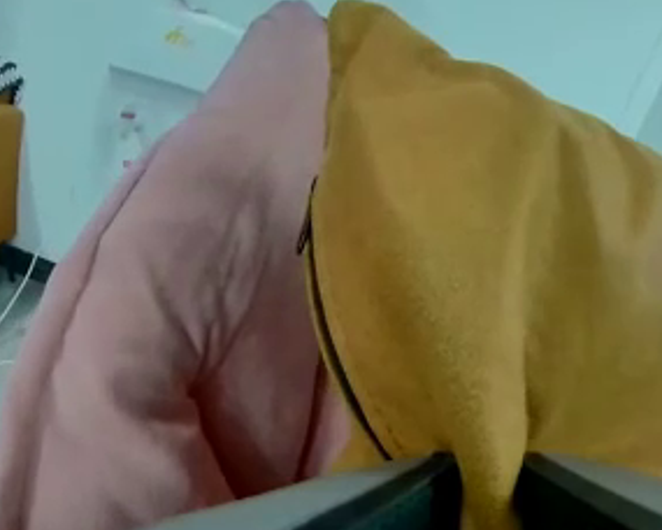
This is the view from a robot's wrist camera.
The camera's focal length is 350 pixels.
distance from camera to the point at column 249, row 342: 9 in.
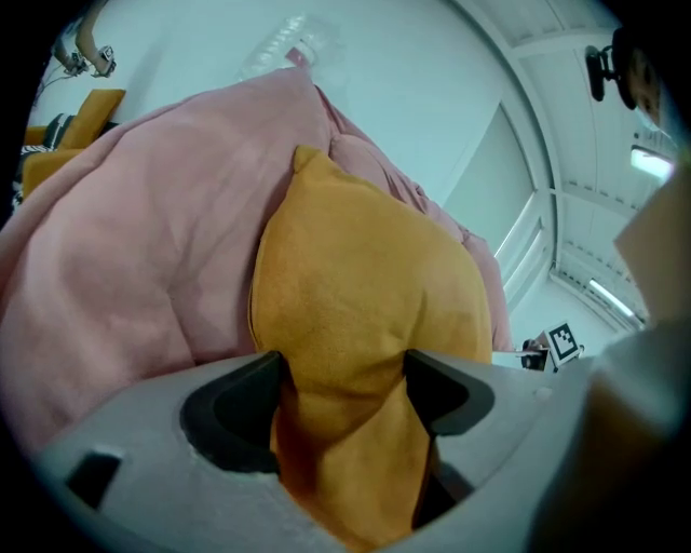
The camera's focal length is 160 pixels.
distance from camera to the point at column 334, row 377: 3 in.
